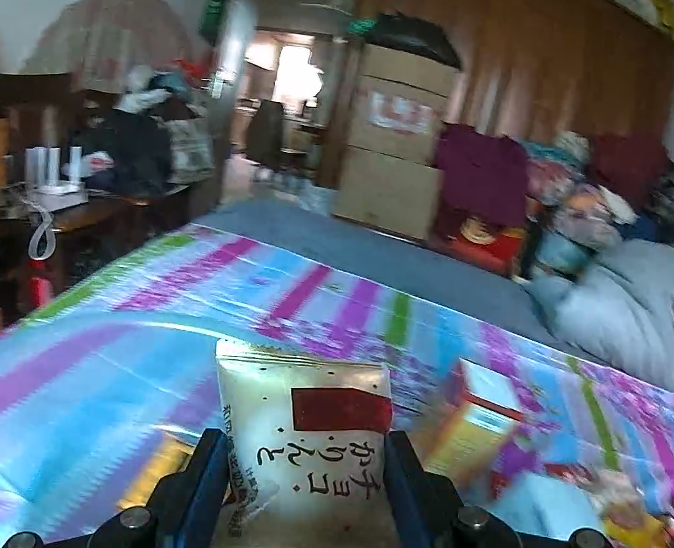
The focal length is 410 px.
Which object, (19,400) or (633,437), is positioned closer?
(19,400)

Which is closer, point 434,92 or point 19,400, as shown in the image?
point 19,400

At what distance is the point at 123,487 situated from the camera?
0.294 metres

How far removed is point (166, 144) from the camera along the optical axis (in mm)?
1739

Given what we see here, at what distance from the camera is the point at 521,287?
133.9 centimetres

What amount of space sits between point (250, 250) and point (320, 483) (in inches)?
34.00

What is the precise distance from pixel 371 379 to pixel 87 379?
0.423 meters

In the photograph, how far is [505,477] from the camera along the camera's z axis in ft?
1.460

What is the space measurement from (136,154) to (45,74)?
1.879ft

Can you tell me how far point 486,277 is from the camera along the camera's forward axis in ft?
4.284

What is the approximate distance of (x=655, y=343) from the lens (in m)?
0.854

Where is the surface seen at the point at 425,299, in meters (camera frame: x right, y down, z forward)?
(0.212, 0.058, 0.951)

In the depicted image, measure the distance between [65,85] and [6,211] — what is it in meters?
0.725

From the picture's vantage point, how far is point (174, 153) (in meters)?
1.807

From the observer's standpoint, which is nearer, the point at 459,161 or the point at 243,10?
the point at 459,161

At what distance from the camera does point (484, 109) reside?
197.3 centimetres

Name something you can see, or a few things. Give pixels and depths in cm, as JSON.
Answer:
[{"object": "beige packet", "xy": [304, 458], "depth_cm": 10.3}]

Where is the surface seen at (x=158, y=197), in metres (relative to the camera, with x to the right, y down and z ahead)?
(-0.747, -0.345, 1.586)
